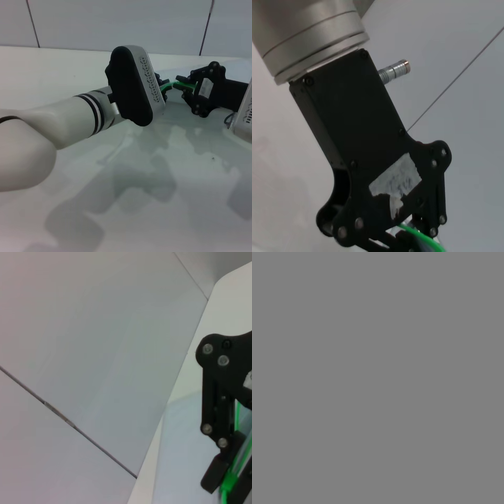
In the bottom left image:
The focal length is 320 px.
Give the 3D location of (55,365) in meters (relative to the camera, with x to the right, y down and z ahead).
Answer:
(-0.084, -0.015, 0.386)

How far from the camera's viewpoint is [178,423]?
0.441 metres

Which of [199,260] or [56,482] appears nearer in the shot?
[56,482]

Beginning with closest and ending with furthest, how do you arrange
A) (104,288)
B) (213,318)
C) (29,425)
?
(29,425)
(104,288)
(213,318)

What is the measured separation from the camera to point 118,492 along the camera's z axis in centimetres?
41.2

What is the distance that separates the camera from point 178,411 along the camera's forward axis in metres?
0.463

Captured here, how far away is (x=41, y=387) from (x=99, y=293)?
0.167 metres

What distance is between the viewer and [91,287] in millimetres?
445

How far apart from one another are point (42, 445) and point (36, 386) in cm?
6.6

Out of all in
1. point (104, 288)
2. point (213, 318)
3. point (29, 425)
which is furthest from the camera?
point (213, 318)

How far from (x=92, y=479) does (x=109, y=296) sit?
254 mm

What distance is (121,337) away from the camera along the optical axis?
467 mm

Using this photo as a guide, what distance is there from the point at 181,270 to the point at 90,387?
325 millimetres

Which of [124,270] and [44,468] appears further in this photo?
[124,270]

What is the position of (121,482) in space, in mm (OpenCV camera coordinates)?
(-6, 137, 418)

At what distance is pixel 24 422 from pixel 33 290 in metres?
0.154

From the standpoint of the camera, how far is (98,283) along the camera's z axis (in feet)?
1.491

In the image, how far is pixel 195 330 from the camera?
0.600m

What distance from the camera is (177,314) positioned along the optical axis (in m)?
0.572

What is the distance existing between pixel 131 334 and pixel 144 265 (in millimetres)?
136

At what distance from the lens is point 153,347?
509mm

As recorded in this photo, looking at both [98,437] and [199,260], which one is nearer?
[98,437]

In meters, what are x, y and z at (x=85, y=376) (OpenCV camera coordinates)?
(-0.052, -0.002, 0.412)
